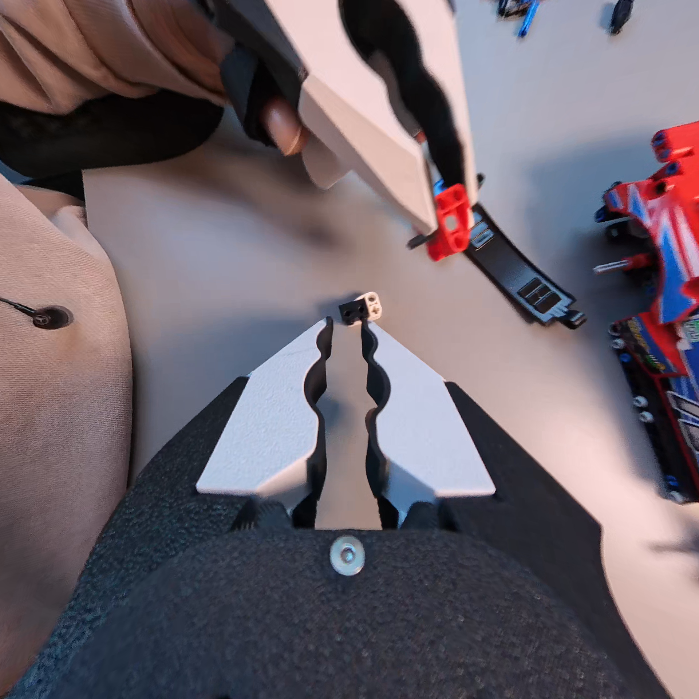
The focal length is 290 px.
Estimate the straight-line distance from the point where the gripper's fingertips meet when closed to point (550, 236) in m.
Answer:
0.138

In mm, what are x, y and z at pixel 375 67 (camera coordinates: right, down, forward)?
(11, -118, 123)

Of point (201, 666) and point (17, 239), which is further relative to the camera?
point (17, 239)

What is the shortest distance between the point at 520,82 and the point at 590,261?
13.4 cm

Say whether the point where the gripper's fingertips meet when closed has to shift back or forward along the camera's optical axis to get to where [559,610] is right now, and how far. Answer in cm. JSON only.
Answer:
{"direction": "back", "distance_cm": 10.9}

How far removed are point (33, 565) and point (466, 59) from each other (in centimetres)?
38.0

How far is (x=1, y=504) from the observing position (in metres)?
0.126

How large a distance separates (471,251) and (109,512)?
25.4 cm

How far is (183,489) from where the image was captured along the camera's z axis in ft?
0.207

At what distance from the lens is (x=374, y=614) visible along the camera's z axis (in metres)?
0.043

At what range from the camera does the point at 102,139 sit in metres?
0.203

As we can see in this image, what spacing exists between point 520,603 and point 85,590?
0.230ft

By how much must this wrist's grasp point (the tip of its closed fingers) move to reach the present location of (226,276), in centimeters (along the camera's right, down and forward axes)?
(-8.2, -3.4, 4.1)

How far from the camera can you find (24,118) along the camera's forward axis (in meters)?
0.201

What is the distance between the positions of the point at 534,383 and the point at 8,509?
10.30 inches

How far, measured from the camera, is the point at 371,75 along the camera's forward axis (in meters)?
0.097

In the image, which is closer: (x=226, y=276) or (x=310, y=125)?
(x=310, y=125)

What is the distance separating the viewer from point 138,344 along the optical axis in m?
0.191

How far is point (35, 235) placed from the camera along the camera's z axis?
0.160 m

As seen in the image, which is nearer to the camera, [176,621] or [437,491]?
[176,621]

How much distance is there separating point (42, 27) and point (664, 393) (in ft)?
1.198

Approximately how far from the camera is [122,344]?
0.178 meters

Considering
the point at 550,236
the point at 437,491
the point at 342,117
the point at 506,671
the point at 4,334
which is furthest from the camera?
the point at 550,236

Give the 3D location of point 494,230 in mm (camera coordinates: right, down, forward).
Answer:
(89, -73, 181)

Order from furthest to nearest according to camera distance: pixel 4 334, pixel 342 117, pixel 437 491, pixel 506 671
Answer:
pixel 4 334
pixel 342 117
pixel 437 491
pixel 506 671

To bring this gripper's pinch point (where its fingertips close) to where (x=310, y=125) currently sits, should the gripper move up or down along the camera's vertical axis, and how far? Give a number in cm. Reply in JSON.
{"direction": "up", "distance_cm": 6.5}

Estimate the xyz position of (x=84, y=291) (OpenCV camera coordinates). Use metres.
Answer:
(-0.153, -0.033, 0.169)
